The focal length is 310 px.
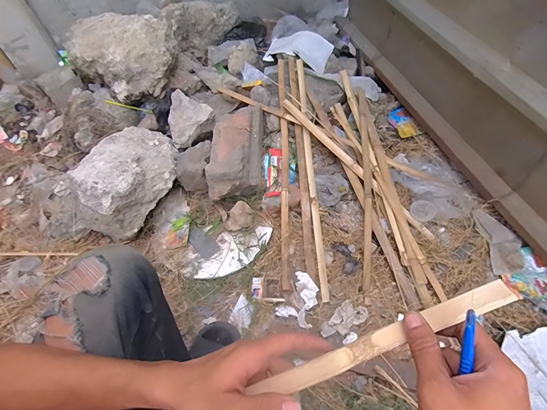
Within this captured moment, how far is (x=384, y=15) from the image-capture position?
1.203 meters

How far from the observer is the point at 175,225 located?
97.2 centimetres

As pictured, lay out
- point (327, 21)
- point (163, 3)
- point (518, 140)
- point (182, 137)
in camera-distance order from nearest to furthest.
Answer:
point (518, 140)
point (182, 137)
point (163, 3)
point (327, 21)

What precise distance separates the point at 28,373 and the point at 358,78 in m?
1.282

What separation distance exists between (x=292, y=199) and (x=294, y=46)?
2.312ft

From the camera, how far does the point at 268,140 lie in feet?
3.545

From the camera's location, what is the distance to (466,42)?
0.862 m

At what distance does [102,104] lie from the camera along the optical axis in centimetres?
110.6

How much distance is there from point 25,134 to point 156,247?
2.416ft

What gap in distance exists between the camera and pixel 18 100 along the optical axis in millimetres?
1237

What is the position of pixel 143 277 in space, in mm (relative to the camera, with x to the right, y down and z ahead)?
(-182, 102, 436)

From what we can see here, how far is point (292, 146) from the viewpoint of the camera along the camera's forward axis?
42.46 inches

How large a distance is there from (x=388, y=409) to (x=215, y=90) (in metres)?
1.134

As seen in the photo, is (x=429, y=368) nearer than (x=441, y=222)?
Yes

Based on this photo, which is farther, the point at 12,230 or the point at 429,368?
the point at 12,230

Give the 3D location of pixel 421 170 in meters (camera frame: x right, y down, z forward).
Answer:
(0.477, -0.112, 1.001)

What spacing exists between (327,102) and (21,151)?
1.144m

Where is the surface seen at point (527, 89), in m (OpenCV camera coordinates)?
(0.596, -0.272, 0.730)

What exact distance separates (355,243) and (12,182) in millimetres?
1158

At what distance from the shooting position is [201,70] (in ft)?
4.094

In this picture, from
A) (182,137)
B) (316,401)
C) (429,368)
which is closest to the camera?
(429,368)

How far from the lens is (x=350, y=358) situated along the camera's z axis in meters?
0.286

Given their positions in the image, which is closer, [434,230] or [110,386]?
[110,386]
